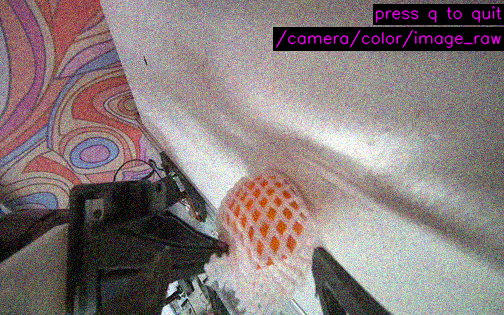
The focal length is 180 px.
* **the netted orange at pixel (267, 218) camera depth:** 4.8 inches
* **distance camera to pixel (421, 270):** 3.7 inches
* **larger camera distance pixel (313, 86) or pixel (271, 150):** pixel (271, 150)
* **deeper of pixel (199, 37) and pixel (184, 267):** pixel (199, 37)
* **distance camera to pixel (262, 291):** 4.5 inches
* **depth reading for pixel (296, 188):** 5.5 inches
